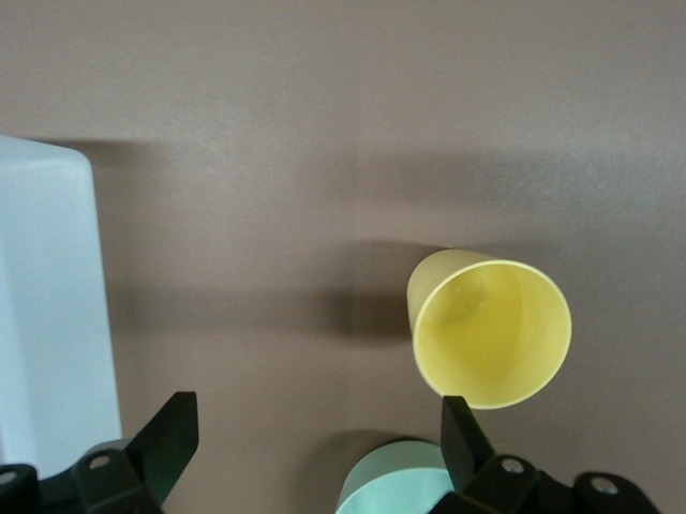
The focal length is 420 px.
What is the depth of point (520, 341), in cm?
23.6
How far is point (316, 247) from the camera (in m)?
0.268
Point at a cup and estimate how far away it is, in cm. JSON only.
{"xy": [489, 318], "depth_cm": 26.7}
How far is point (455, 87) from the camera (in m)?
0.249
